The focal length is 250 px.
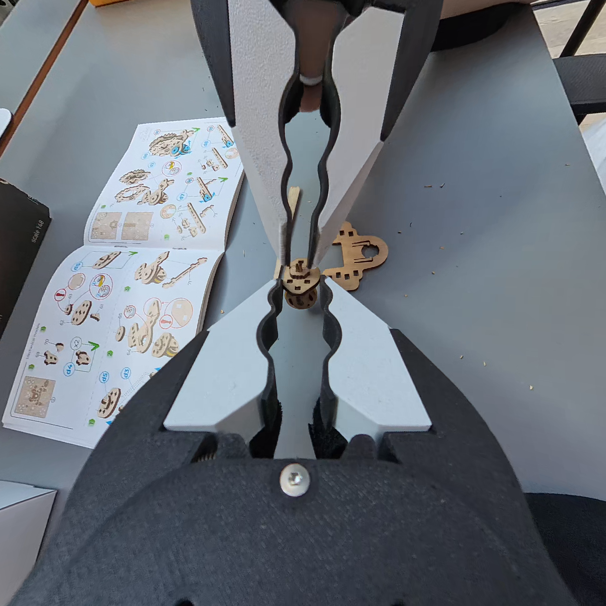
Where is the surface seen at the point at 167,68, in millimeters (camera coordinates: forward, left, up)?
(308, 164, 285)

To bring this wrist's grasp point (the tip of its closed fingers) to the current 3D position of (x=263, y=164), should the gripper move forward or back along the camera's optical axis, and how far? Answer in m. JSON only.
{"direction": "back", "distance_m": 0.042}

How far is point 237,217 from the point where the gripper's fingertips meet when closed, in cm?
10.2

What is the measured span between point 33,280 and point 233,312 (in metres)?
0.252

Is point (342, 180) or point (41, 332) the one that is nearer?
point (342, 180)

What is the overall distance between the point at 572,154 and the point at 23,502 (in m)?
0.421

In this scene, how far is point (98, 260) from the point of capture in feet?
0.702

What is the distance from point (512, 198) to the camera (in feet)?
0.589

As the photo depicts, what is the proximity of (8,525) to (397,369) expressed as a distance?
227mm

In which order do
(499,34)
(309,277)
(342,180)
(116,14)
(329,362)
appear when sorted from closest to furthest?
(329,362) < (342,180) < (309,277) < (499,34) < (116,14)

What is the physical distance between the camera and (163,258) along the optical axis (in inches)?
8.11

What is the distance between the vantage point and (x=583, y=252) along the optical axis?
0.160 metres

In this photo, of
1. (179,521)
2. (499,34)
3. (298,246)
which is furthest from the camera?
(499,34)

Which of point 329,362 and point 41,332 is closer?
point 329,362

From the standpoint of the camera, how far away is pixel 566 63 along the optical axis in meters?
0.355

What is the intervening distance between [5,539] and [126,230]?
21.1cm

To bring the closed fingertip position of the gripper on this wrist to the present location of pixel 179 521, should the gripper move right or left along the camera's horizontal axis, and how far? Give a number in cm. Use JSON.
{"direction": "left", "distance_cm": 2.1}

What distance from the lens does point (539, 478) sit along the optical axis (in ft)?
0.420

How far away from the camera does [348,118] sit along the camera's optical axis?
10.6 cm

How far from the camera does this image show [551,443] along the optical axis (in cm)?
13.2

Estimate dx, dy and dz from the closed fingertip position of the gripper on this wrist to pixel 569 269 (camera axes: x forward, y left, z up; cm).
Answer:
(0.5, -16.6, 0.7)

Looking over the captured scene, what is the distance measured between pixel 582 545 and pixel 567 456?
0.038 metres

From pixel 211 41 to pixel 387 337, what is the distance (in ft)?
0.423

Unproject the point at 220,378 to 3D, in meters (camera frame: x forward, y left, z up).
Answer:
(0.076, 0.025, -0.023)

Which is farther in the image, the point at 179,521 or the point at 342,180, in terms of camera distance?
the point at 342,180

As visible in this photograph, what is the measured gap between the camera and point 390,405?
68 millimetres

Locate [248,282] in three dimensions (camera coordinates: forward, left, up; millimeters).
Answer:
(194, 42, 16)
